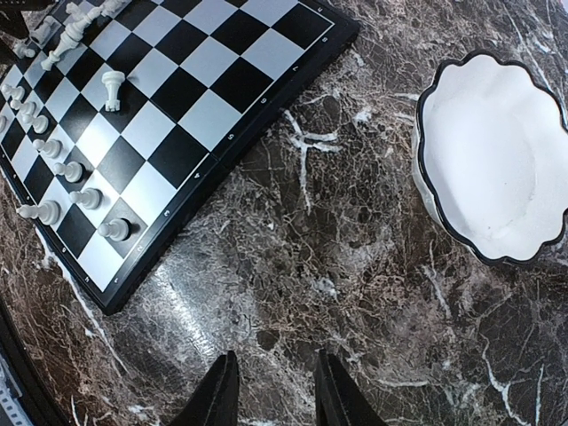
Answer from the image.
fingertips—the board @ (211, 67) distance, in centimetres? Around 18.8 cm.
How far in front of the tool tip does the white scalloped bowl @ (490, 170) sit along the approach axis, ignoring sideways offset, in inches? Around 4.6 in.
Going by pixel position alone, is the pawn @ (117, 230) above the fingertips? Yes.
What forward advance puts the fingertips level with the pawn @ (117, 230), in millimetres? Around 102 mm.
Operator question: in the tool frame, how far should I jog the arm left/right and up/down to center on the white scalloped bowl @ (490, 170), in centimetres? Right 15.6 cm and up 3.7 cm.
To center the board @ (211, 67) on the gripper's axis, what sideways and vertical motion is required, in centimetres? Left 4.5 cm and up 9.6 cm.
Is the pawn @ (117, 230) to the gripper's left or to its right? Left.
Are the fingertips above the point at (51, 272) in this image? No.
